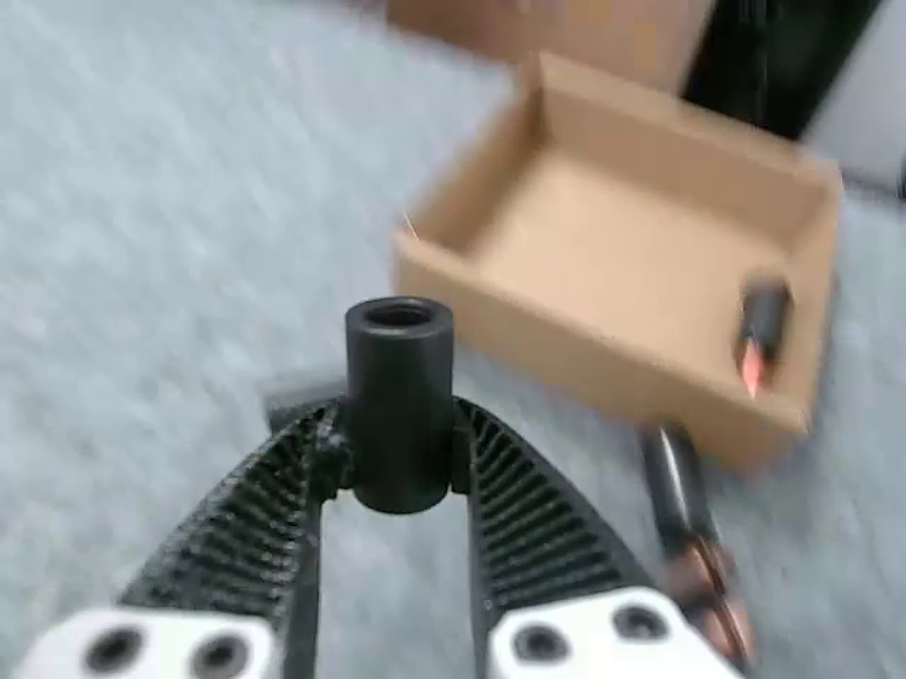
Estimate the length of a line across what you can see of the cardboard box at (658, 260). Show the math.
True size ≈ 17.6 cm
Edges: (450, 173), (825, 331)
Size in the image = √((825 - 450)² + (331 - 173)²) = 407 px
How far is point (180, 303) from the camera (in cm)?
27.9
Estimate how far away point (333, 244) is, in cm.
30.7
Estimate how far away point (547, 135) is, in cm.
37.4
